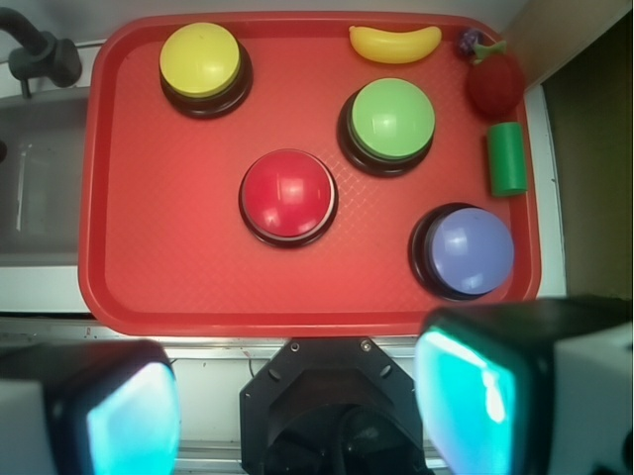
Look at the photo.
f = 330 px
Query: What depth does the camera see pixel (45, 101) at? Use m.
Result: 0.310 meters
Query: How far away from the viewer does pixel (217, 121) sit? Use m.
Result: 0.304 meters
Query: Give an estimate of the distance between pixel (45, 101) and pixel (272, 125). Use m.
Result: 0.238 meters
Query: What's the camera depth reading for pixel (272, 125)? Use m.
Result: 0.305 meters
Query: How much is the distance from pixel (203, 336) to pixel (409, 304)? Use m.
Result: 0.184 meters
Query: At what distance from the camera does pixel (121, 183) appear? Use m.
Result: 0.298 meters
